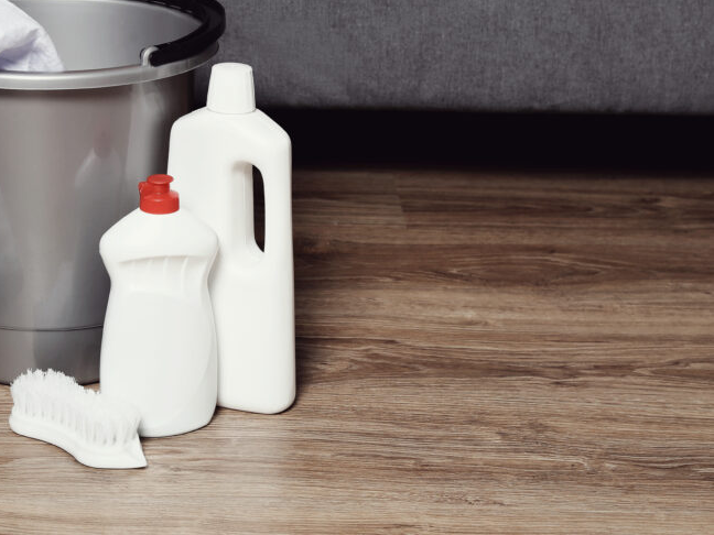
Question: Where along the depth axis is the scrub brush @ column 76, row 419, counting from the camera? [m]
Answer: 1.30 metres

Question: Before I do anything, I need to know how wide the scrub brush @ column 76, row 419 is. [m]
Answer: 0.05 metres

